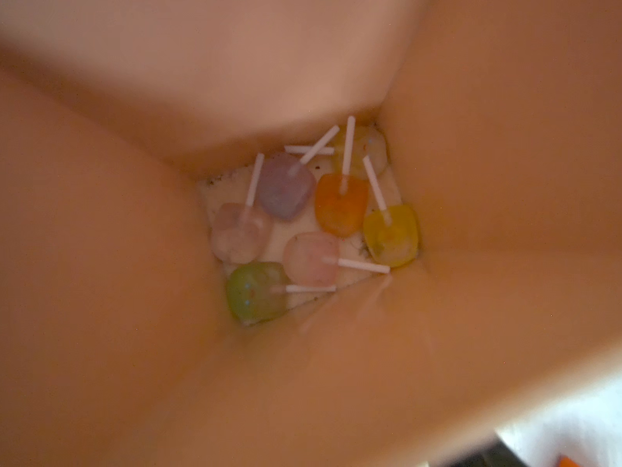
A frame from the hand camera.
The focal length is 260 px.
> Which has the lower depth value, pixel (481, 415) or pixel (306, 165)?
pixel (481, 415)
> Pixel (199, 258) is less than 220 mm from camera, true?
yes
> What depth would a depth sensor at the camera report for pixel (268, 177)? Answer in millimetres.
102
> Checking: how far is pixel (222, 301) from my camera right now? Answer in millimetres.
100
> Estimate the camera's range to pixel (287, 205). Answer in millimetres.
102
> Could you estimate how far pixel (352, 280) is from the camera? Answer in millimetres.
106
> I need the actual distance from pixel (287, 205) to pixel (268, 177), not the on-screen one. Answer in millimetres.
12
